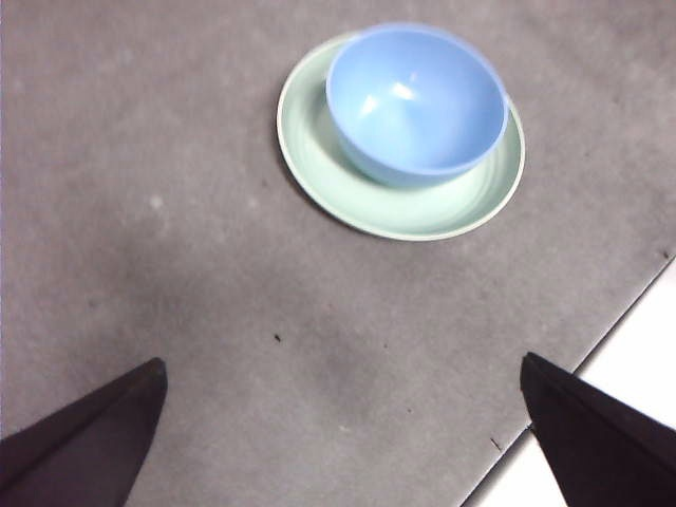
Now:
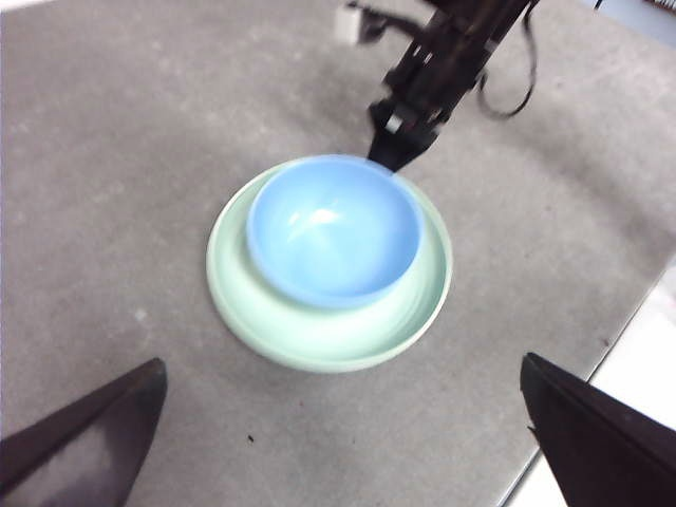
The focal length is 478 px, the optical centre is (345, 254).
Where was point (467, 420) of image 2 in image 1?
[506, 331]
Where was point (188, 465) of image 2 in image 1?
[212, 361]
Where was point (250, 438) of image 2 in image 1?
[277, 338]
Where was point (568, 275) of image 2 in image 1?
[632, 178]
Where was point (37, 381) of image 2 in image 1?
[49, 269]
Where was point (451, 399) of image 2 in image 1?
[491, 308]
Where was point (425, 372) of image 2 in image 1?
[464, 278]
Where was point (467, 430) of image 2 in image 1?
[506, 340]
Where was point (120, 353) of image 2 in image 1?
[137, 242]
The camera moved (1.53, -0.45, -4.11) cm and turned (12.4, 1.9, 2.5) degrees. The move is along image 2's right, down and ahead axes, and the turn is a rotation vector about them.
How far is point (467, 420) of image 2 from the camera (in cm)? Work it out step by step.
Match in image 1: (506, 331)
Lens distortion: small
With the camera's turn undone = (506, 331) rotated by (-12.4, -1.9, -2.5) degrees = (503, 434)
Disparity in x = 503 - 467 = 36 px
Pixels from centre = 503 - 345 = 158 px
Depth = (focal length × move right - pixels from centre × move ahead) / disparity = (478 × 1.53 - 158 × (-4.11)) / 36 = (731.34 - (-649.38)) / 36 = 1380.72 / 36 = 38.4 cm
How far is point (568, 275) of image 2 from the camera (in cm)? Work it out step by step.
Match in image 1: (632, 178)
Lens distortion: small
With the camera's turn undone = (632, 178) rotated by (-12.4, -1.9, -2.5) degrees = (606, 271)
Disparity in x = 606 - 568 = 38 px
Pixels from centre = 606 - 345 = 261 px
Depth = (focal length × move right - pixels from centre × move ahead) / disparity = (478 × 1.53 - 261 × (-4.11)) / 38 = (731.34 - (-1072.71)) / 38 = 1804.05 / 38 = 47.5 cm
